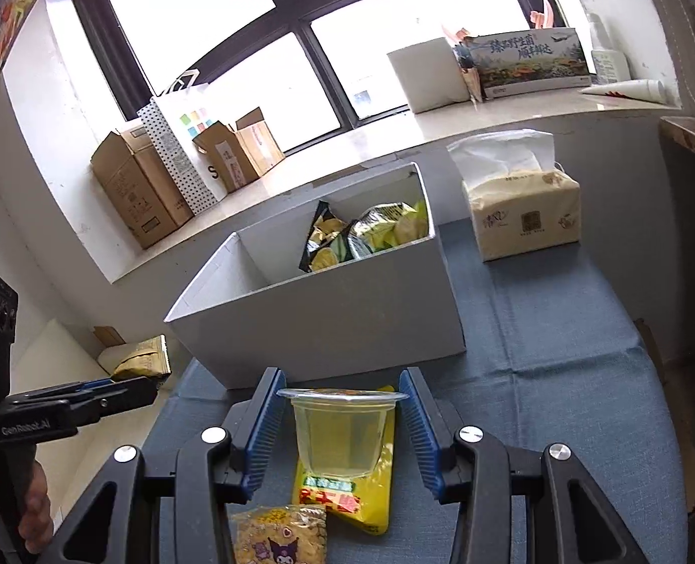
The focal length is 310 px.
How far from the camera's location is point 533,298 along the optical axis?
10.56 inches

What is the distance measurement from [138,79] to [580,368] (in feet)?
5.08

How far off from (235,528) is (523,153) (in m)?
0.47

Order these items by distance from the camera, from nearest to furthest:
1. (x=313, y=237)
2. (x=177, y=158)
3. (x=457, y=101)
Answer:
(x=313, y=237)
(x=457, y=101)
(x=177, y=158)

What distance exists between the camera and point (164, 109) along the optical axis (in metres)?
0.67

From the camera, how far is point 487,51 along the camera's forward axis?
0.49 metres

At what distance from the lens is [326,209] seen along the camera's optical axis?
0.39m

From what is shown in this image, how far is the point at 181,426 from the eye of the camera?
0.32 m

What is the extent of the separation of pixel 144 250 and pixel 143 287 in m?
0.24

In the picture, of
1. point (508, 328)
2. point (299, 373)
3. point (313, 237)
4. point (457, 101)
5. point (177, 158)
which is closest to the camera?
point (508, 328)

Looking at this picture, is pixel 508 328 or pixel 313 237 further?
pixel 313 237

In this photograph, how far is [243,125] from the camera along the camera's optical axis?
940 mm

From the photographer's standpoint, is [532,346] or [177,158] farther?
[177,158]

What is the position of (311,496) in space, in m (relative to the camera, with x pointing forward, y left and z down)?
(0.177, 0.024, 0.150)

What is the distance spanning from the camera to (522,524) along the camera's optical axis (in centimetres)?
12.4

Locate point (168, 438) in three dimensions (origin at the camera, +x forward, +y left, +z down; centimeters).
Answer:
(31.3, 23.2, 20.1)

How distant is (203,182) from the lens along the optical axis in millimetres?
797

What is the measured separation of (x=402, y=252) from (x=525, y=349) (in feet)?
0.46

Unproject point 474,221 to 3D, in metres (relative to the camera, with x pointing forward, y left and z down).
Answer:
(0.316, -0.140, -0.068)

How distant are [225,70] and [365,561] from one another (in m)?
1.24

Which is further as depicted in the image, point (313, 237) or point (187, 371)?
point (187, 371)

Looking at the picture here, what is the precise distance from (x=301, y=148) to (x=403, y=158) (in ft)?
2.19

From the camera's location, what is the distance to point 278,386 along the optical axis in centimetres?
10.1
